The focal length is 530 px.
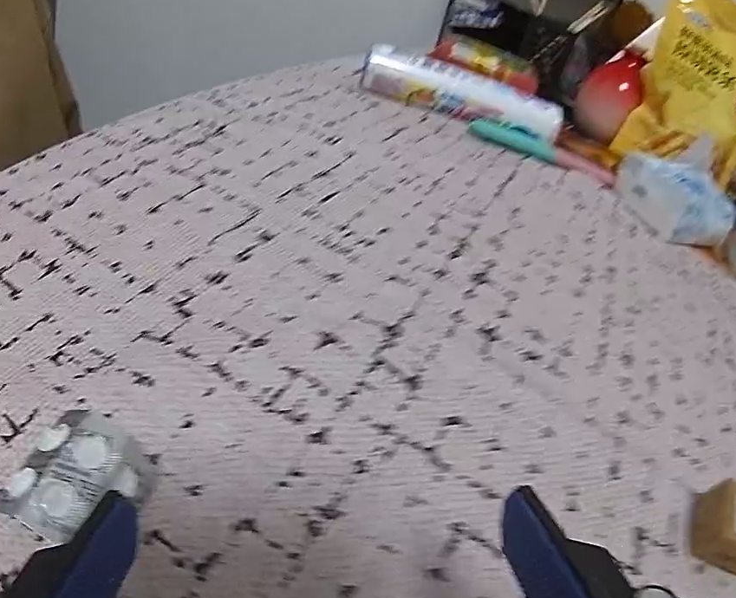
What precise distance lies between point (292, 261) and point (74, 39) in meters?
1.570

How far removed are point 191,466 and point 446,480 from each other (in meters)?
0.093

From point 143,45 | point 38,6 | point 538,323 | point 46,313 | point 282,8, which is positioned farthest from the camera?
point 143,45

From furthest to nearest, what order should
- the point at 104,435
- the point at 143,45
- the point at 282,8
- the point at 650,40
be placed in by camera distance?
the point at 143,45 > the point at 282,8 > the point at 650,40 > the point at 104,435

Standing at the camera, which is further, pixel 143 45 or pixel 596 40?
pixel 143 45

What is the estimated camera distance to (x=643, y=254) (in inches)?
16.43

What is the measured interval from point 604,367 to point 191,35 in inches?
49.77

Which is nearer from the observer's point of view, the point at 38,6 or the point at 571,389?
the point at 571,389

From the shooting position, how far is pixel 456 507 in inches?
7.18

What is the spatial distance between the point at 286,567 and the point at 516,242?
266 mm

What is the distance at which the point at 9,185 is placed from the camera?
252mm

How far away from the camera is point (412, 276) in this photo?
0.282 meters

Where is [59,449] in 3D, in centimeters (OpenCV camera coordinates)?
(-8.5, 4.0, 12.5)

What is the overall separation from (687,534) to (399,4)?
1014mm

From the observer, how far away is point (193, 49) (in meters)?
1.182

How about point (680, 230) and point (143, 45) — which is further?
point (143, 45)

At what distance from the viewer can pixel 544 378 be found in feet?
0.828

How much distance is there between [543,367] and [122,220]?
227mm

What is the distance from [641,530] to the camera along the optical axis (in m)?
0.197

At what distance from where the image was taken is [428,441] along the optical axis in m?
0.202

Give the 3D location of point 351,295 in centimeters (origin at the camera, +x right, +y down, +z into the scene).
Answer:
(-0.8, -0.2, 25.5)

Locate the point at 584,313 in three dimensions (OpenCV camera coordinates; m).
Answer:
(0.134, 0.006, 0.310)

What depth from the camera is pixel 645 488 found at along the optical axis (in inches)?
8.52
